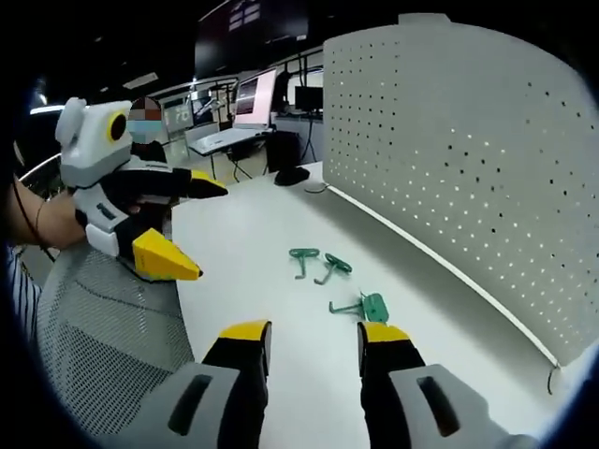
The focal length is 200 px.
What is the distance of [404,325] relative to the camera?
0.20 metres

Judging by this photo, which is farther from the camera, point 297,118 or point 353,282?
point 297,118

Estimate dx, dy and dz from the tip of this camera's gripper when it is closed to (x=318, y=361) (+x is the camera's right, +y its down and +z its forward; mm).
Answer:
(-4, 83, 48)

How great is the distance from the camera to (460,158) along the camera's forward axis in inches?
7.72

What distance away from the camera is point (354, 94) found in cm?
30.3

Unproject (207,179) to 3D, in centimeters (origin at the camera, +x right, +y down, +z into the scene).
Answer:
(-11.3, -5.6, 18.9)

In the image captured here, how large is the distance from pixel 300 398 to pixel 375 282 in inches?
7.08

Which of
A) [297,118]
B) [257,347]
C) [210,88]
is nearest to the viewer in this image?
[257,347]

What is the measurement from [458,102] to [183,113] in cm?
636.0

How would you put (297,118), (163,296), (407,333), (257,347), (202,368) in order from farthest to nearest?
1. (297,118)
2. (163,296)
3. (407,333)
4. (257,347)
5. (202,368)

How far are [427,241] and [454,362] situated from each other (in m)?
0.20

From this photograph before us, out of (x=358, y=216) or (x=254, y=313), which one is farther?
(x=358, y=216)

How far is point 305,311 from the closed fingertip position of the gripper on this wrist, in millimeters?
110

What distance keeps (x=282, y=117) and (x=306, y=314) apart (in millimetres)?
2998

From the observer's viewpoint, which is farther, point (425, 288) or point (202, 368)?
point (425, 288)

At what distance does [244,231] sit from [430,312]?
334 millimetres

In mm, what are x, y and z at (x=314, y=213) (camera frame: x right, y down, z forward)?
(7, -33, 398)

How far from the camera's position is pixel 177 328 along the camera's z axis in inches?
7.71

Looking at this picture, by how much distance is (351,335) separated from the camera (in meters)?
0.20

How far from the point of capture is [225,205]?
43.4 cm

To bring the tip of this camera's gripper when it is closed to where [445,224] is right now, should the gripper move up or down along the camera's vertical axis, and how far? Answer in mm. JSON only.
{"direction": "up", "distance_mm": 64}

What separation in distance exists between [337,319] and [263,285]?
108mm

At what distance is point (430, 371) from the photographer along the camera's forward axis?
49 mm

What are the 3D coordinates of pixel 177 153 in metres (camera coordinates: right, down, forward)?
(-3.252, -1.857, 3.737)

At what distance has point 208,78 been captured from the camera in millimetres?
3960

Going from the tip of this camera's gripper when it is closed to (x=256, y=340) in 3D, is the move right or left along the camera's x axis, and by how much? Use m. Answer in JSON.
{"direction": "left", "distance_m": 0.037}

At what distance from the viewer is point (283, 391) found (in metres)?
0.15
